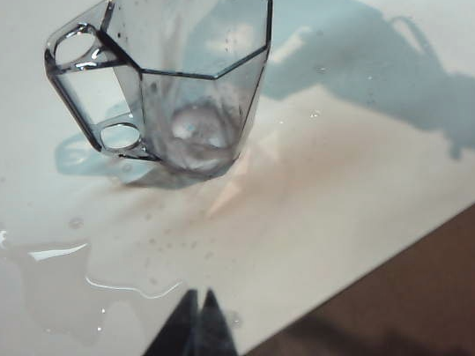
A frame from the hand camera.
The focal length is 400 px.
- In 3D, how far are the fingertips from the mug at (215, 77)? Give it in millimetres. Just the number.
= 99
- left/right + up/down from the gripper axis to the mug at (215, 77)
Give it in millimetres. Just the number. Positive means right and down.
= -2, -22
